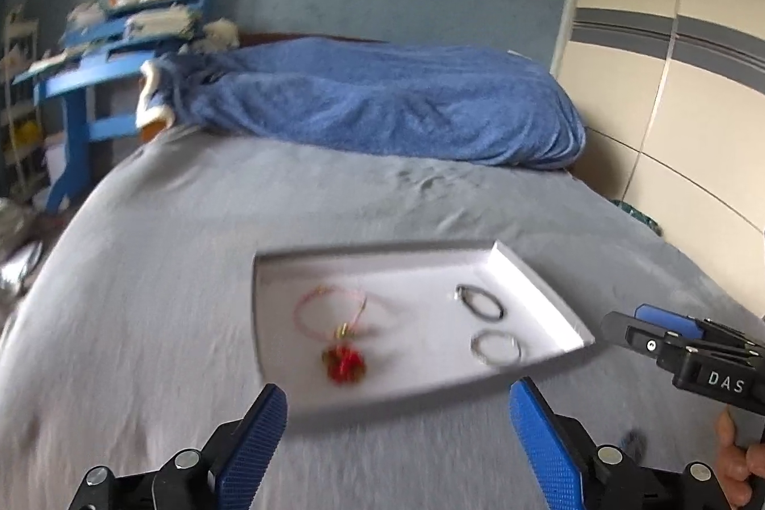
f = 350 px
shallow white tray pixel = [531, 285]
blue blanket visible = yes
red charm (x, y) = [343, 361]
